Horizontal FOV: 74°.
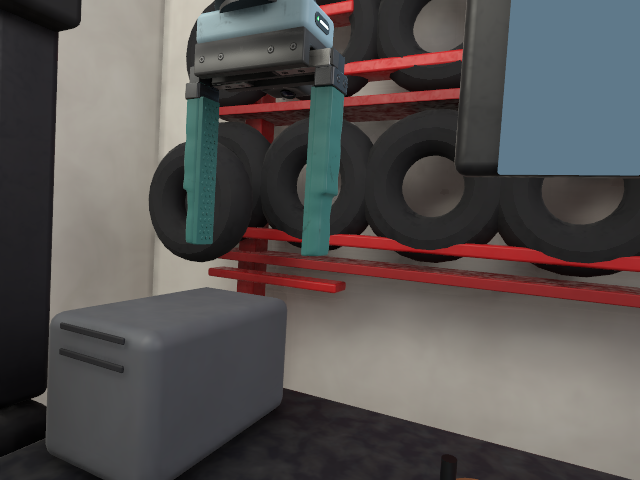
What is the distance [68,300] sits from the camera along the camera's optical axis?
2228 millimetres

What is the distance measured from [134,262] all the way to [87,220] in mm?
405

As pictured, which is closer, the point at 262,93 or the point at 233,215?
the point at 233,215

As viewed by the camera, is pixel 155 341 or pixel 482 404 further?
pixel 482 404

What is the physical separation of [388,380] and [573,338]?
824mm

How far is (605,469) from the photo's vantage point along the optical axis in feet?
5.465

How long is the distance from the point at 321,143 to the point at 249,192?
1.397m

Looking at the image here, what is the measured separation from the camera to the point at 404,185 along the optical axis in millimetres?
2001

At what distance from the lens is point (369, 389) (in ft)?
6.864

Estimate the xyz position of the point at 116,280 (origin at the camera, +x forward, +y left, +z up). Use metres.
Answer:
(2.484, 1.199, -0.239)

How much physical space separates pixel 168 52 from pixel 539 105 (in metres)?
2.638

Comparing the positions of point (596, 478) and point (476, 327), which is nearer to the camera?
point (596, 478)

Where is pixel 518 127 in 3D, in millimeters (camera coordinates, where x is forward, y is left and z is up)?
(548, -258, 146)

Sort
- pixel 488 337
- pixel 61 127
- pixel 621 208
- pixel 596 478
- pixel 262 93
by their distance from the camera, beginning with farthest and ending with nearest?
pixel 61 127 → pixel 262 93 → pixel 488 337 → pixel 621 208 → pixel 596 478

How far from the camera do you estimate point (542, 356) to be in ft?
5.764

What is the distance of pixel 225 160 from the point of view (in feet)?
5.216

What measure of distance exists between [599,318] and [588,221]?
386mm

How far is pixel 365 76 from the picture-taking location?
1.726m

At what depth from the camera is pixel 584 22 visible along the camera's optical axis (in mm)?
514

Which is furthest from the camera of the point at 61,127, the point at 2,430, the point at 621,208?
the point at 61,127

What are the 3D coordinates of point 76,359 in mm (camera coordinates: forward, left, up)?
(630, 364, -179)

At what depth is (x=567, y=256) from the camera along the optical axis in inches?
54.31

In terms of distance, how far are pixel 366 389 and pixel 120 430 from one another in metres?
1.659
